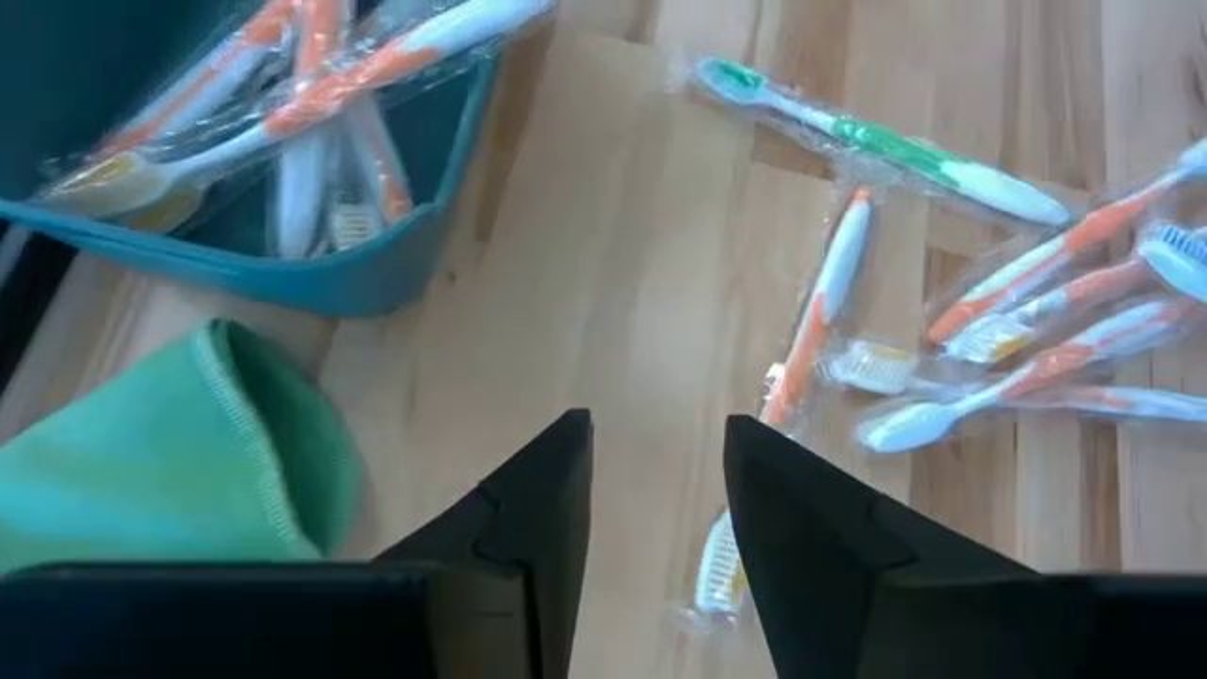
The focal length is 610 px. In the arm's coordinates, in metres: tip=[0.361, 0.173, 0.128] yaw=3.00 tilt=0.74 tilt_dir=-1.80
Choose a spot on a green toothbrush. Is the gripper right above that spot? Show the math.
Green toothbrush: pixel (744, 87)
Spot straight below the gripper: (613, 522)
Gap right in the image: about 0.058 m
Gap up in the image: about 0.182 m
Image right, in the arm's axes = (cos(yaw), sin(yaw)) = (cos(3.00), sin(3.00)) = (-0.990, 0.141)
Image up, in the arm's axes = (-sin(yaw), cos(yaw)) = (-0.141, -0.990)
Move = gap right * image right + gap up * image up = 0.058 * (-0.990, 0.141) + 0.182 * (-0.141, -0.990) = (-0.083, -0.172) m
New position = tip + move = (0.361, 0.173) + (-0.083, -0.172) = (0.278, 0.001) m
Distance to move = sqrt((-0.083)^2 + (-0.172)^2) = 0.191 m
Lined up (within 0.02 m)? 0.191 >= 0.02, so no
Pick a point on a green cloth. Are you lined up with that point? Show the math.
Green cloth: pixel (191, 464)
Spot straight below the gripper: (613, 522)
Gap right in the image: about -0.130 m
Gap up in the image: about 0.013 m
Image right, in the arm's axes = (cos(yaw), sin(yaw)) = (cos(3.00), sin(3.00)) = (-0.990, 0.141)
Image up, in the arm's axes = (-sin(yaw), cos(yaw)) = (-0.141, -0.990)
Move = gap right * image right + gap up * image up = -0.130 * (-0.990, 0.141) + 0.013 * (-0.141, -0.990) = (0.127, -0.031) m
New position = tip + move = (0.361, 0.173) + (0.127, -0.031) = (0.488, 0.142) m
Distance to move = sqrt(0.127^2 + (-0.031)^2) = 0.131 m
Lined up (within 0.02 m)? 0.131 >= 0.02, so no
